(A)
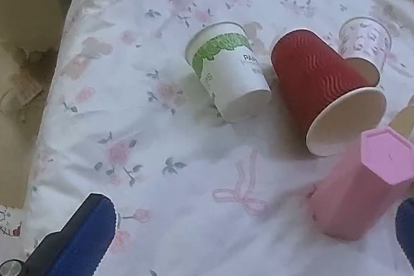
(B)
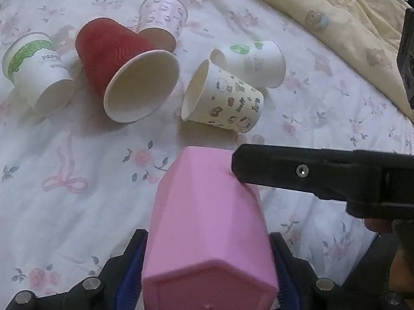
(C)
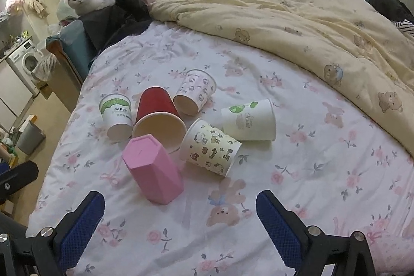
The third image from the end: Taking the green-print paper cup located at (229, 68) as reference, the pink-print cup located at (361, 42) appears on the right side in the photo.
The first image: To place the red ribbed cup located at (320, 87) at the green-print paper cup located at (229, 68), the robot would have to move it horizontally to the left in the image.
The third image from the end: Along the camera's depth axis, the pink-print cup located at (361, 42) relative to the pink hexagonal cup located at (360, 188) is farther.
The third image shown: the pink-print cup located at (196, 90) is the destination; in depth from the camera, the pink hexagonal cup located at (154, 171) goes farther
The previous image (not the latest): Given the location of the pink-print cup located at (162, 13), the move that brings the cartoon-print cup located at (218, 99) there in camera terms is 64 millimetres to the left, 124 millimetres up and 22 millimetres forward.
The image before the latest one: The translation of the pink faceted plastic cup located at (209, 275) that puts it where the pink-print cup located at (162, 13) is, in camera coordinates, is 55 millimetres to the left, 229 millimetres up and 172 millimetres forward.
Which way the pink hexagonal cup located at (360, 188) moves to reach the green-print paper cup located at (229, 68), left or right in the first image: left.
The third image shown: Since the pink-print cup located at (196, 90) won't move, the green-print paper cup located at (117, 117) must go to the right in the image to meet it.
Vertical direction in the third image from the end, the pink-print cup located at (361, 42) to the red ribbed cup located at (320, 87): down.
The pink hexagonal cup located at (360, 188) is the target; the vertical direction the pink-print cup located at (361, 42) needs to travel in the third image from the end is down.
